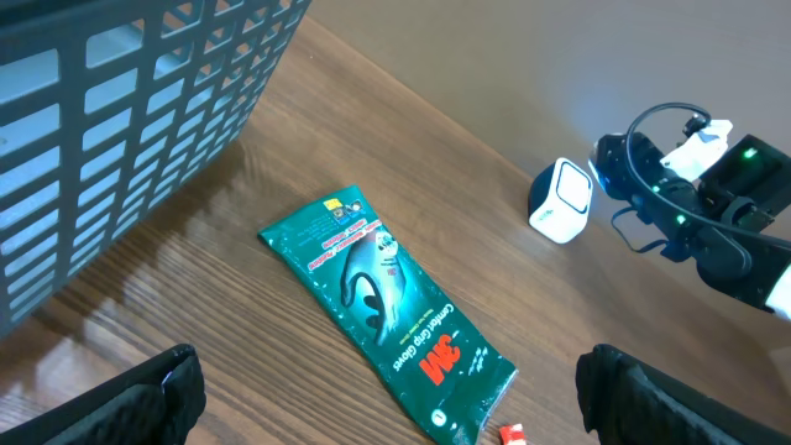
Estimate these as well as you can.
In the photo, the packet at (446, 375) is found to the right of the gripper.
Looking down the gripper's axis, the fingertips are behind the packet by 231 mm.
In the wrist camera image, pointing straight at the packet requires the gripper to move down.
